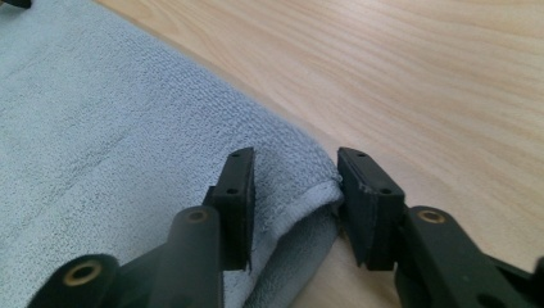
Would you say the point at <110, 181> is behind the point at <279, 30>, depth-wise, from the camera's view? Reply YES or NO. NO.
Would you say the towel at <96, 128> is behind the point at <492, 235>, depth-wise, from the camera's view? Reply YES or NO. YES.
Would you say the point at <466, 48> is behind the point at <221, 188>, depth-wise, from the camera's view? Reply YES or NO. YES.
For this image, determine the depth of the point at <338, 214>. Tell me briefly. Close to 92 millimeters.
